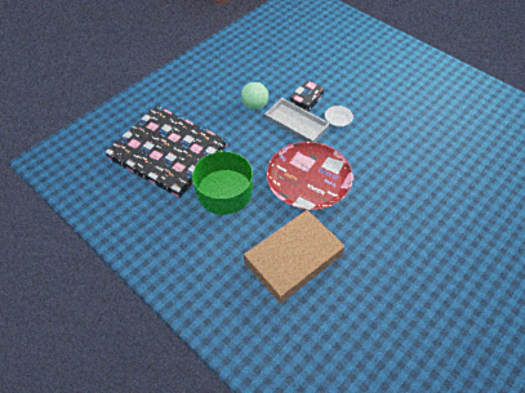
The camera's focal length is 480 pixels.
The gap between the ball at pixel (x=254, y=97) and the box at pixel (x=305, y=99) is 0.05 m.
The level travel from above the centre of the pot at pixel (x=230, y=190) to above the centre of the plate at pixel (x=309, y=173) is 0.19 m.
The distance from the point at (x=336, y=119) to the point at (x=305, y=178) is 0.20 m.
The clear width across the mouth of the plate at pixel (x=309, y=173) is 0.18 m.
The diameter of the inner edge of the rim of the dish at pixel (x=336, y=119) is 0.06 m.
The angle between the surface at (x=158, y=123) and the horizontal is 0 deg.
